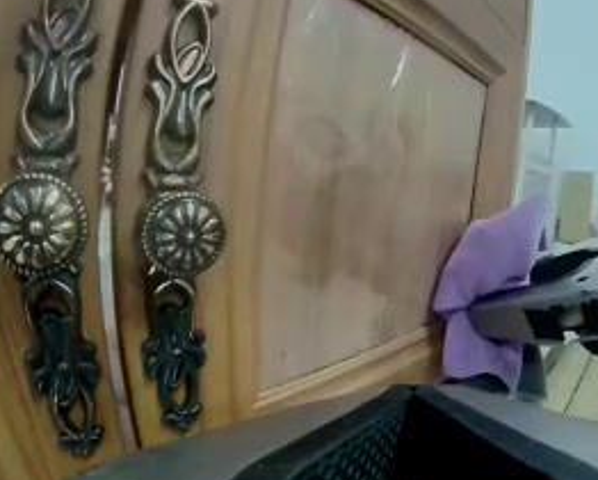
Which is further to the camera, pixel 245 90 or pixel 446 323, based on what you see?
pixel 446 323

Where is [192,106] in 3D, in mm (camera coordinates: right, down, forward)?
(-33, -39, 102)

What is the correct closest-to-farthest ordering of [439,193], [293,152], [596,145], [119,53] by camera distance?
[119,53] < [293,152] < [439,193] < [596,145]

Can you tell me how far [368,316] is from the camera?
0.602 feet

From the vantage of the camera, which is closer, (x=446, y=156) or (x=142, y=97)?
(x=142, y=97)

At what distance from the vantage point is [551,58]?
171.4 cm

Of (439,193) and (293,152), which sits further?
(439,193)

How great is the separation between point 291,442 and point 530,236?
0.186 meters

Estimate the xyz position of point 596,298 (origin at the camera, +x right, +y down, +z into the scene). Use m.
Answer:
(0.142, 0.032, 0.127)

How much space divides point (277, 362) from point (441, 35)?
7.61 inches

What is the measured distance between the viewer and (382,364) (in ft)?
0.634

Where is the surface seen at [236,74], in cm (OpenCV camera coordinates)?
(-2.3, -5.4, 11.0)

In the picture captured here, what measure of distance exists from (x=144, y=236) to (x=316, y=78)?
0.090m

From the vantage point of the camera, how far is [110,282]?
0.102 metres

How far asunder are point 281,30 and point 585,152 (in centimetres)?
237.3

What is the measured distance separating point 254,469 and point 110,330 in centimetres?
6.3

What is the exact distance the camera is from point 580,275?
14.2cm

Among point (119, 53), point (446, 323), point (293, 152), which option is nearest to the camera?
point (119, 53)

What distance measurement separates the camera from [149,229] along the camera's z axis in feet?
0.292

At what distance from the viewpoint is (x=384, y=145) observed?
0.541 ft

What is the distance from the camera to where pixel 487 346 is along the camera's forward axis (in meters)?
0.203

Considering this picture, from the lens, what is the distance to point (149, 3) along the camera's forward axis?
89 mm

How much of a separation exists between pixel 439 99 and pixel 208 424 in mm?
201
